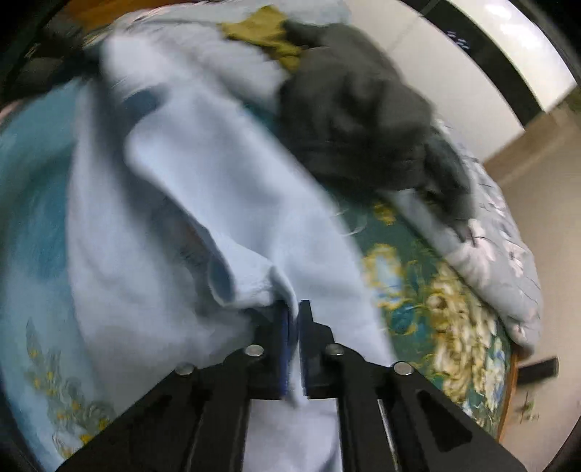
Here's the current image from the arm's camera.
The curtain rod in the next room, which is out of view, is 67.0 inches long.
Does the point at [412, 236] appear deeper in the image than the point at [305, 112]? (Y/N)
Y.
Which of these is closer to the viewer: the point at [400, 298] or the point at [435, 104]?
Checking the point at [400, 298] against the point at [435, 104], the one with less depth is the point at [400, 298].
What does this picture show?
A dark gripper is over a pale blue-grey piece of fabric lying on a teal bedspread with a yellowish floral pattern.
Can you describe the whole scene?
The view looks down on a bed with a teal floral cover, where a pale blue-grey cloth is spread out and partly lifted into folds. Dark gripper parts reach in from the bottom edge, and a crumpled dark grey cloth and other fabrics lie farther back. The background at the upper right is pale and blurry.
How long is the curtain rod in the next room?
67.0 inches
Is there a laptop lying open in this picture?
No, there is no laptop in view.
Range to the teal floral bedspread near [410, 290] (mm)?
From the lens, the teal floral bedspread near [410, 290] is about 279 mm away.
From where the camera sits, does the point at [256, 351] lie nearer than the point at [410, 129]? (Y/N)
Y.
